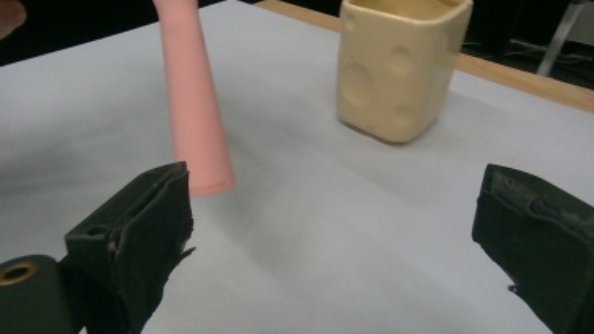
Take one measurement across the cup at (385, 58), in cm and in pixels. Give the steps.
Actual span ≈ 9.9 cm
Endpoints: (339, 47), (451, 75)
Apparent span = √((451 − 339)² + (75 − 47)²) = 115 px
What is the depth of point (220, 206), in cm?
26.0
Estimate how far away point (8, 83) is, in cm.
42.0
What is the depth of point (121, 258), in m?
0.062
